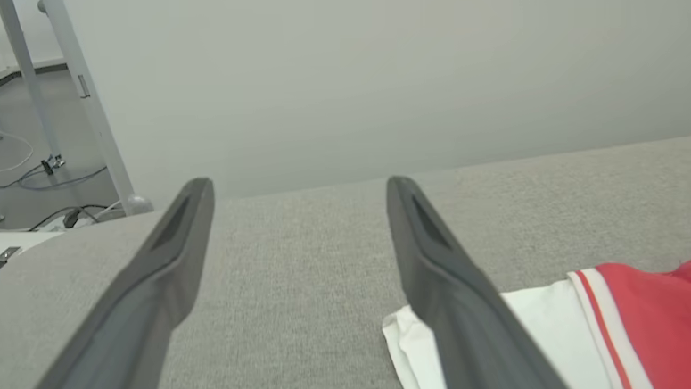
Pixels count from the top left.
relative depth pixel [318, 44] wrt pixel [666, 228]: 9in.
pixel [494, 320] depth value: 3in.
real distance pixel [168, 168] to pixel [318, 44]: 12in.
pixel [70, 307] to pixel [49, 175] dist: 49in.
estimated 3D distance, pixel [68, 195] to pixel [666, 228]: 52in.
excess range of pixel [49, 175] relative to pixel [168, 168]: 26in.
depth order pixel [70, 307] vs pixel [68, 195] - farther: Pixel [68, 195].
